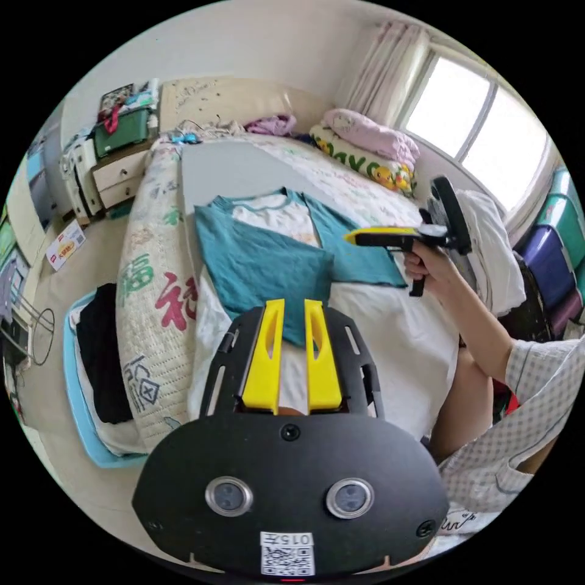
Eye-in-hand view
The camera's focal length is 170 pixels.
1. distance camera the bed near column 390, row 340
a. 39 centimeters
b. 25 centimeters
b
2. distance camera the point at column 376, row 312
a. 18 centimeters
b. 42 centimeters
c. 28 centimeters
c
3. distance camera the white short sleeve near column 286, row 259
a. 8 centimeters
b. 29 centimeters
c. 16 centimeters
b
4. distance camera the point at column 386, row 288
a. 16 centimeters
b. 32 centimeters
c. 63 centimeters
b
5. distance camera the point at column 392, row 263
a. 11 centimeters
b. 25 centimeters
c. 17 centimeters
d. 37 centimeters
d
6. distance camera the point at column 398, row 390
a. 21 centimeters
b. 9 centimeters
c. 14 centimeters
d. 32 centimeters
a
